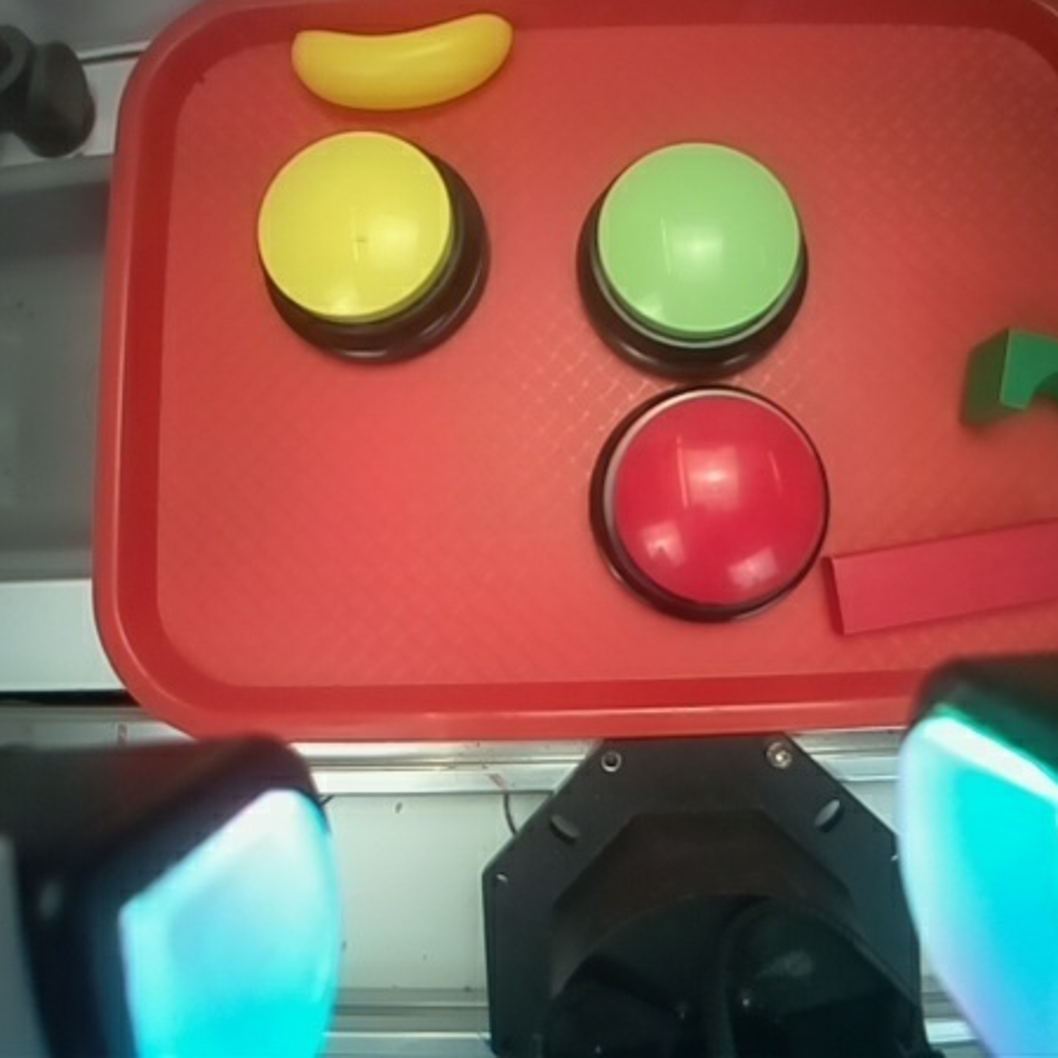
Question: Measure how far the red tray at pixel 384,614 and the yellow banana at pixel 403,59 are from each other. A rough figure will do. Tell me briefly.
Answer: It's about 21 centimeters.

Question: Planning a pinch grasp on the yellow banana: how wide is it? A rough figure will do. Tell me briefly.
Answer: Something like 3 centimeters.

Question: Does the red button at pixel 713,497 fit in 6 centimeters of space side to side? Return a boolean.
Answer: false

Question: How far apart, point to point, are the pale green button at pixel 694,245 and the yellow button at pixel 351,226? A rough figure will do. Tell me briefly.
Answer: About 12 centimeters.

